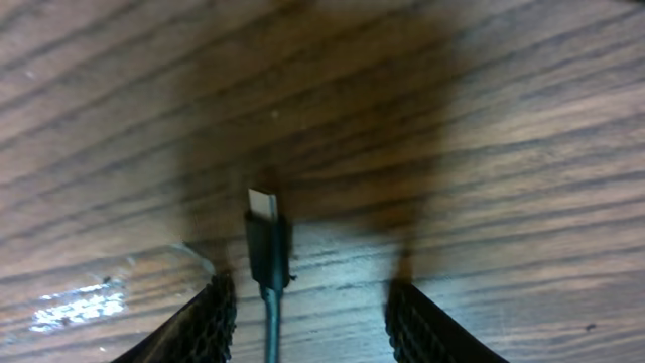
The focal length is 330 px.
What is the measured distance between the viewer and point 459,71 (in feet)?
0.23

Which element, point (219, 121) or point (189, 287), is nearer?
point (219, 121)

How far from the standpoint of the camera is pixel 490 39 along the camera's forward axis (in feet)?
0.22

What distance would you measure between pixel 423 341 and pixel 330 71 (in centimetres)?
6.4

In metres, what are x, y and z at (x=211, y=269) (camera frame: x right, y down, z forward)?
(-0.032, 0.026, 0.096)

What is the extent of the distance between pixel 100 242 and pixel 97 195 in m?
0.02

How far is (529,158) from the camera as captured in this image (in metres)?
0.08

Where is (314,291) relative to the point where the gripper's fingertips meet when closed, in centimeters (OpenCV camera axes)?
(-0.1, -0.2, 0.2)

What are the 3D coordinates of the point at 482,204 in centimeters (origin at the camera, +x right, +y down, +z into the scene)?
(4.1, 0.6, 8.3)

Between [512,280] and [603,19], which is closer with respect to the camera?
[603,19]

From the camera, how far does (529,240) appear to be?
0.09 m

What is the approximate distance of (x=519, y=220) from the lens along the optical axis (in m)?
0.08

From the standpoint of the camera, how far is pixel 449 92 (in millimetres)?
73

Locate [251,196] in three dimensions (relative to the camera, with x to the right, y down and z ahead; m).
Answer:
(-0.018, 0.004, 0.085)

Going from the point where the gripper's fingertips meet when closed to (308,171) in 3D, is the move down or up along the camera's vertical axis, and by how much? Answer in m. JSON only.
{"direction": "up", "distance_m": 0.037}

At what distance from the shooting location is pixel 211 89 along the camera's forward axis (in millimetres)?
75

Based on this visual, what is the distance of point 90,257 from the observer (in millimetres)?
97

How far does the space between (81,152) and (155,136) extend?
2.1 cm

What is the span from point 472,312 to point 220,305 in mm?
72

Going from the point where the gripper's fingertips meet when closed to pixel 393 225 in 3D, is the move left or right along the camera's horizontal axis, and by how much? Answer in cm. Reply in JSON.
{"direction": "right", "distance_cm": 2.0}

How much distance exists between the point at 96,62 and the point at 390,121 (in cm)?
6.9

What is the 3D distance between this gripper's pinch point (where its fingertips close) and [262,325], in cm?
2.3

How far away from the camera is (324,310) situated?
0.327ft

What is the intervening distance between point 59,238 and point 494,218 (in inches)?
4.79
